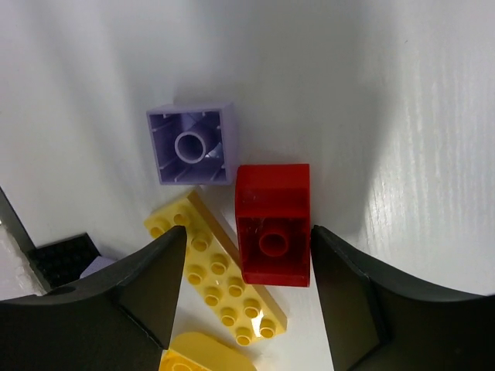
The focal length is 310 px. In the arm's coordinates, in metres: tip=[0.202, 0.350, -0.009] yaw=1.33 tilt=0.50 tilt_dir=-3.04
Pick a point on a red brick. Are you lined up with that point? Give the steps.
Red brick: at (272, 224)
Going straight down, the gripper lands at: (247, 233)
Gap right in the image ~ 0.013 m
Gap up in the image ~ 0.011 m
Image right, in the arm's axes = (cos(yaw), sin(yaw)) = (cos(1.33), sin(1.33)) = (0.238, 0.971)
Image up, in the arm's axes = (-sin(yaw), cos(yaw)) = (-0.971, 0.238)
Move = gap right * image right + gap up * image up = 0.013 * (0.238, 0.971) + 0.011 * (-0.971, 0.238) = (-0.008, 0.015) m
Goal = tip + move = (0.202, 0.350) + (-0.008, 0.015) = (0.194, 0.365) m
Length of the move = sqrt((-0.008)**2 + 0.015**2) = 0.017 m
Lined up (within 0.02 m)? 0.017 < 0.02, so yes
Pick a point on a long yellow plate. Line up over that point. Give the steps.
Long yellow plate: at (216, 270)
Going straight down, the gripper lands at: (247, 233)
Gap right in the image ~ -0.017 m
Gap up in the image ~ -0.025 m
Image right, in the arm's axes = (cos(yaw), sin(yaw)) = (cos(1.33), sin(1.33)) = (0.238, 0.971)
Image up, in the arm's axes = (-sin(yaw), cos(yaw)) = (-0.971, 0.238)
Move = gap right * image right + gap up * image up = -0.017 * (0.238, 0.971) + (-0.025) * (-0.971, 0.238) = (0.020, -0.022) m
Goal = tip + move = (0.202, 0.350) + (0.020, -0.022) = (0.222, 0.328) m
Length of the move = sqrt(0.020**2 + (-0.022)**2) = 0.030 m
Lined up already (within 0.02 m)? 0.030 >= 0.02, so no
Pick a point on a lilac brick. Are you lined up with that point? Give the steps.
Lilac brick: at (192, 144)
Going straight down, the gripper lands at: (247, 233)
Gap right in the image ~ -0.022 m
Gap up in the image ~ 0.046 m
Image right, in the arm's axes = (cos(yaw), sin(yaw)) = (cos(1.33), sin(1.33)) = (0.238, 0.971)
Image up, in the arm's axes = (-sin(yaw), cos(yaw)) = (-0.971, 0.238)
Move = gap right * image right + gap up * image up = -0.022 * (0.238, 0.971) + 0.046 * (-0.971, 0.238) = (-0.050, -0.010) m
Goal = tip + move = (0.202, 0.350) + (-0.050, -0.010) = (0.152, 0.340) m
Length of the move = sqrt((-0.050)**2 + (-0.010)**2) = 0.051 m
Lined up (within 0.02 m)? 0.051 >= 0.02, so no
